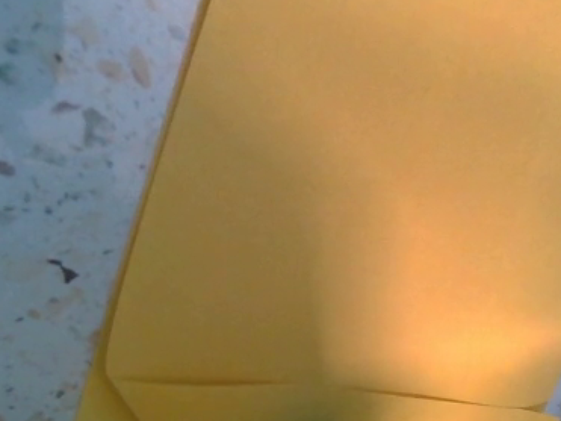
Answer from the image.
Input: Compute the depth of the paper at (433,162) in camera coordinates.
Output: 84 mm
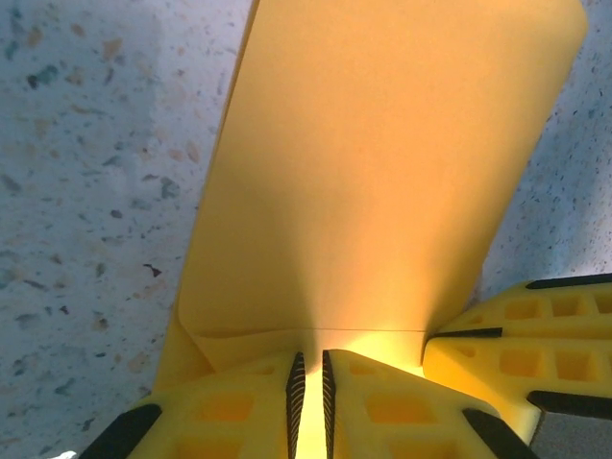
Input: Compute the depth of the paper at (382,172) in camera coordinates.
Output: 88 mm
